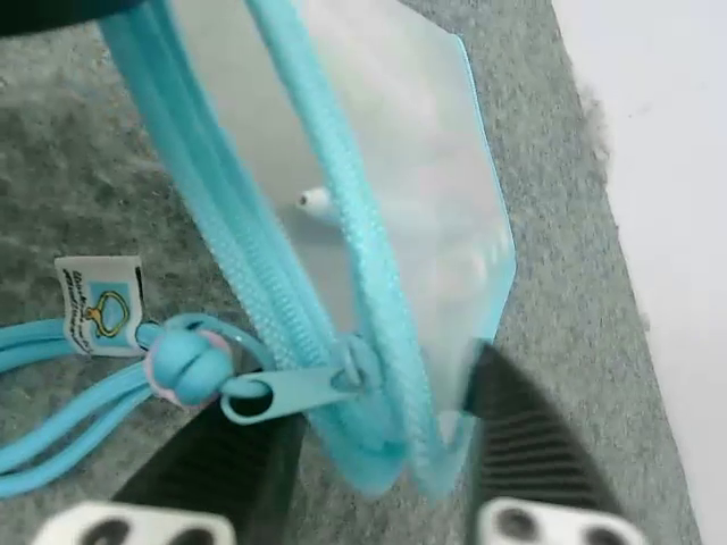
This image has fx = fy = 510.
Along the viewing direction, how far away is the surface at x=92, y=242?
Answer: Around 6.5 inches.
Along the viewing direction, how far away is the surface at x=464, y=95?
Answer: Around 11.2 inches.
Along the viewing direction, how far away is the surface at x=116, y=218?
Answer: Around 6.8 inches.
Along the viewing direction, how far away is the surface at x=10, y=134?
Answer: Around 6.1 inches.
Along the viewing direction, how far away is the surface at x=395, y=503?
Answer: Around 9.0 inches.
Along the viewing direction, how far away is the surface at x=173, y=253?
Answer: Around 7.2 inches.
